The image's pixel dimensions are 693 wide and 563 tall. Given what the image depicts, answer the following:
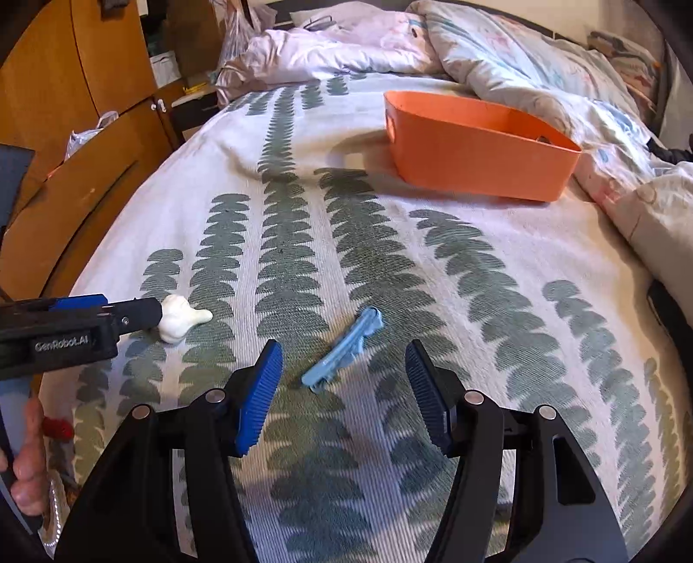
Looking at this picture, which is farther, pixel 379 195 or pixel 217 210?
pixel 217 210

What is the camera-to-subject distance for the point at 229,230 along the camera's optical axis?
243 millimetres

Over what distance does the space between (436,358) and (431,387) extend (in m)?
0.051

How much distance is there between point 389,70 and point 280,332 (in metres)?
0.822

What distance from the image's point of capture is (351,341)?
0.145 meters

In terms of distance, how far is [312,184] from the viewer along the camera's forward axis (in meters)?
0.252

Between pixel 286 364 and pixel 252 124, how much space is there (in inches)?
17.76

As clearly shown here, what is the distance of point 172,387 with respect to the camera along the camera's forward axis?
146 mm

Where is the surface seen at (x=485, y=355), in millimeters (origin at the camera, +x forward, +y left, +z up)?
(123, -75, -41)

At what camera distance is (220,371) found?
0.151 metres

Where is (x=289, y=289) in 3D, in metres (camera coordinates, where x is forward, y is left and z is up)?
(0.185, 0.036, -0.008)

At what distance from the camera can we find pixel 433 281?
6.35 inches

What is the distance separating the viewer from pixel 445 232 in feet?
0.621

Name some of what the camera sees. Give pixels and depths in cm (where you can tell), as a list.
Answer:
- orange bin [477, 152]: 17.6 cm
- light blue hair clip [342, 351]: 14.2 cm
- rumpled duvet [498, 56]

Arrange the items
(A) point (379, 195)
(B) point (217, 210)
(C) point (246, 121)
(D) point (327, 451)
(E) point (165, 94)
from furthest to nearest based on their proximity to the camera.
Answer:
(E) point (165, 94), (C) point (246, 121), (B) point (217, 210), (A) point (379, 195), (D) point (327, 451)

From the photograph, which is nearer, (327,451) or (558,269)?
(327,451)

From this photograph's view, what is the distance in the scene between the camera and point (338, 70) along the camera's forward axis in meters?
0.596

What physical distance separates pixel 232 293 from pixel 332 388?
0.104 metres
